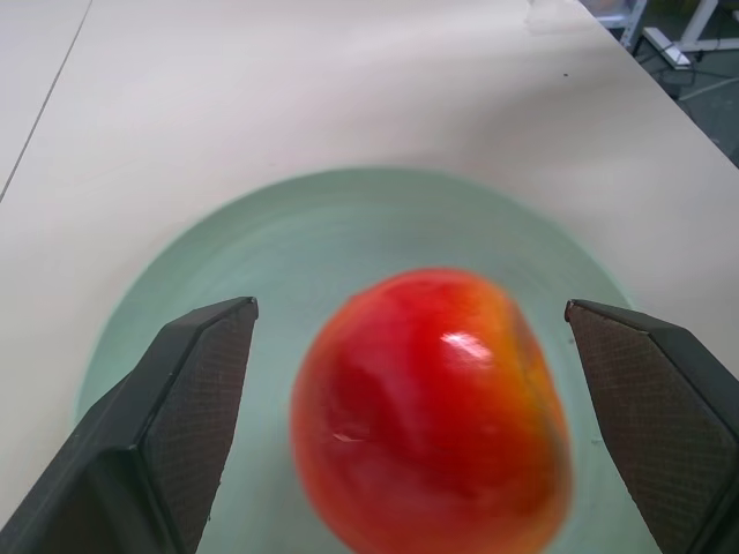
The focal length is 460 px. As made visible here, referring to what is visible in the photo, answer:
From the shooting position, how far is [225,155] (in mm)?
271

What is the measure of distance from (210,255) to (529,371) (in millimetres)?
152

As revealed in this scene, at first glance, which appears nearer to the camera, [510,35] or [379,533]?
[379,533]

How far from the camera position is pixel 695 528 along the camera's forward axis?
6.5 centimetres

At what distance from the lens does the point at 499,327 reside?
10.3 centimetres

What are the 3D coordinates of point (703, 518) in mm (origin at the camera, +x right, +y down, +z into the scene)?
(47, 34, 63)

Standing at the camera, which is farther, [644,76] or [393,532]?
[644,76]

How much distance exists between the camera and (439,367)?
0.095 metres

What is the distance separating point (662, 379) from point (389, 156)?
0.709ft

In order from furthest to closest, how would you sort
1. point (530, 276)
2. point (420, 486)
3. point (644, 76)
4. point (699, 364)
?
1. point (644, 76)
2. point (530, 276)
3. point (420, 486)
4. point (699, 364)

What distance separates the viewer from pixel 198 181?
25.6 centimetres

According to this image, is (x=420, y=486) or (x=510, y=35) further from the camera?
(x=510, y=35)

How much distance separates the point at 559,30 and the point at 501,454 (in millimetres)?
366

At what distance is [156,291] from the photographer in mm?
189

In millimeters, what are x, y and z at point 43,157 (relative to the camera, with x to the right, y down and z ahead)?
(-198, -74, 272)

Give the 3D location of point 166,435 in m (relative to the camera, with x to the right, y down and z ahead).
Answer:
(-0.028, 0.022, 0.062)

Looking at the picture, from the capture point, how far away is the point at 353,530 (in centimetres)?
10.0

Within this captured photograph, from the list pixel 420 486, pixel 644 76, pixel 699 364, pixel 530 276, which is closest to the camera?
pixel 699 364

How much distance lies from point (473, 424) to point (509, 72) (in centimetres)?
29.7

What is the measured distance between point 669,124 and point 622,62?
0.072 m

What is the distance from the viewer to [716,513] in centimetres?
6.2

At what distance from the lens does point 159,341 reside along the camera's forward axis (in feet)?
0.238
